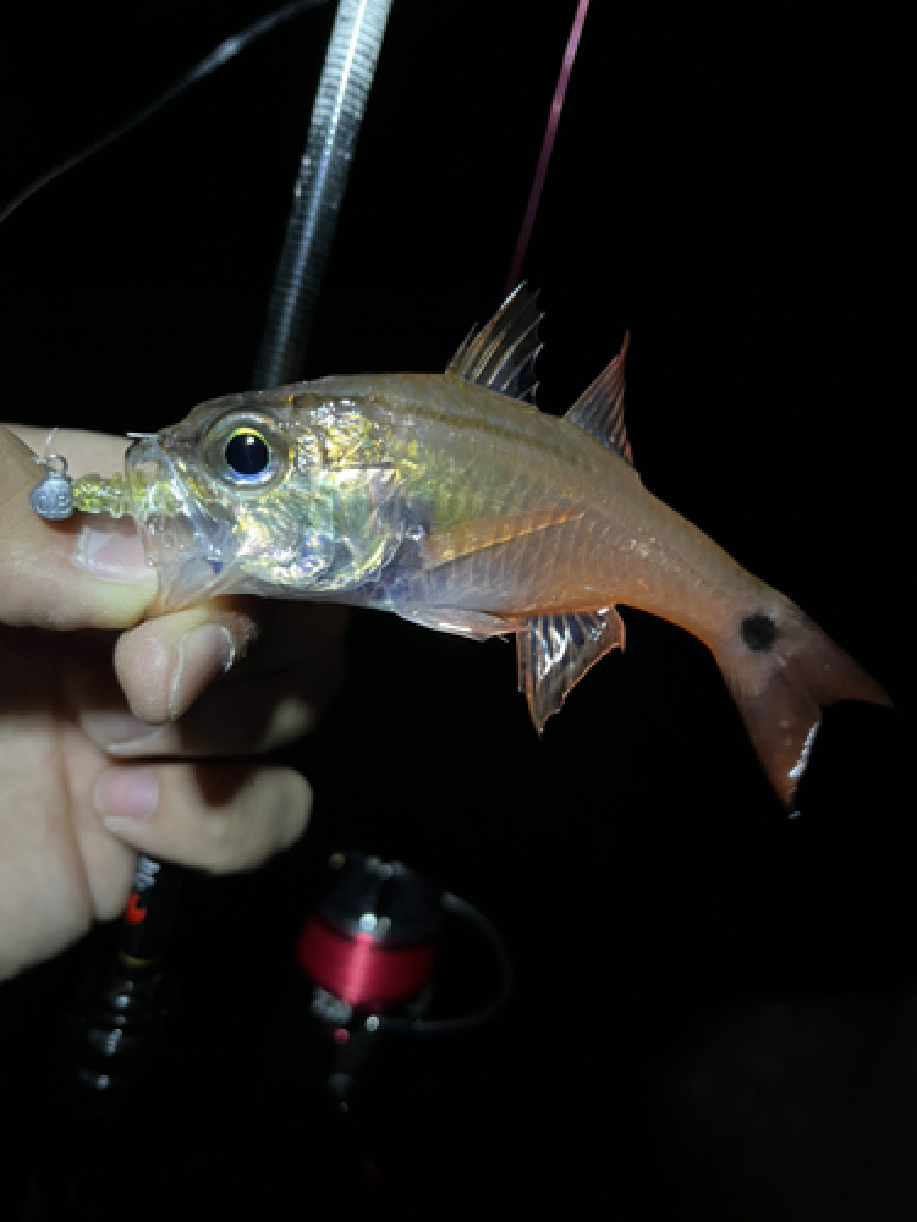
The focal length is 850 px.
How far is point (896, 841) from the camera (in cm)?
32.1
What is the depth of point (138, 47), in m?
0.25
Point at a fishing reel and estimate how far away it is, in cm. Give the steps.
Location: (385, 966)
Edge pixels: (326, 1091), (424, 878)
Apparent size = sqrt((424 - 326)**2 + (1091 - 878)**2) = 234 px
Physical size ~ 6.5 cm
Distance = focal length * physical size / apparent size = 850 * 6.5 / 234 = 23.6 cm
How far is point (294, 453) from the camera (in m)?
0.10
